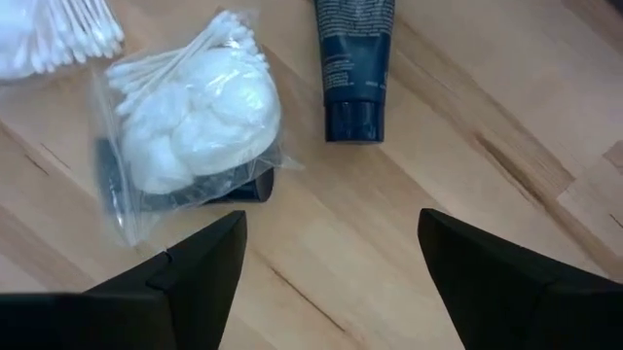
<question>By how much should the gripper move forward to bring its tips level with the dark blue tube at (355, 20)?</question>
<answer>Approx. 71 millimetres</answer>
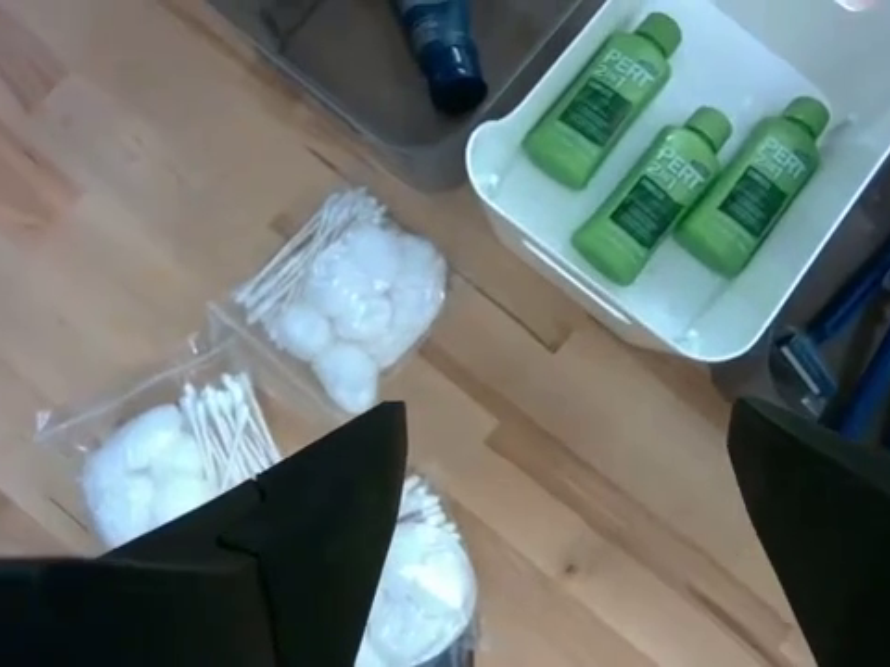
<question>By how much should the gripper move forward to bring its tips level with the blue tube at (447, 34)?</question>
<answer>Approx. 229 millimetres</answer>
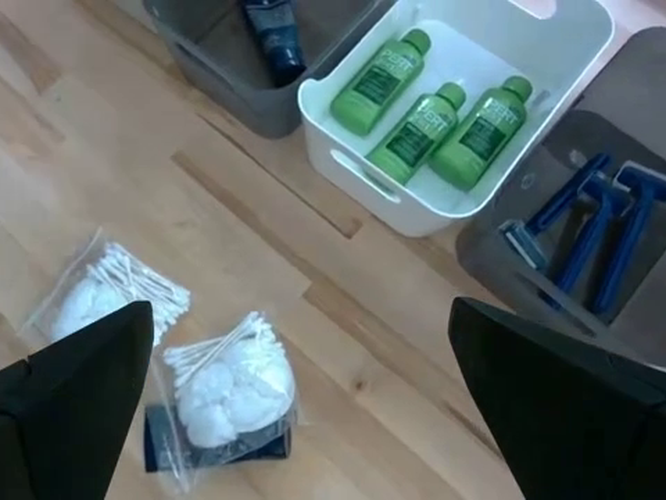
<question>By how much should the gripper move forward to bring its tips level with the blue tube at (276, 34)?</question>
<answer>Approx. 310 millimetres</answer>
